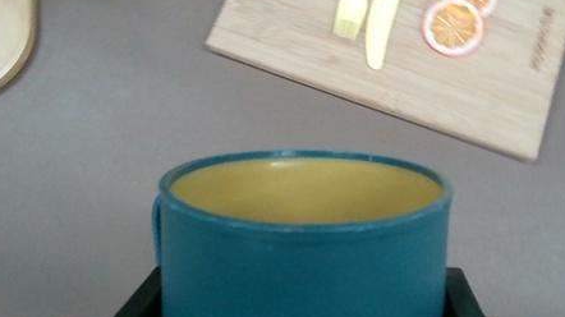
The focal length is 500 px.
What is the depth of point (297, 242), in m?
0.096
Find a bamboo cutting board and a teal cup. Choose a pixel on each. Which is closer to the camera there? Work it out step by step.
Bamboo cutting board: at (486, 97), depth ≈ 46.5 cm
Teal cup: at (302, 257), depth ≈ 9.6 cm
Comparison: 9.6 < 46.5
Closer to the camera: teal cup
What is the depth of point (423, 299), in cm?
11.4
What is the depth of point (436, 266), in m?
0.117
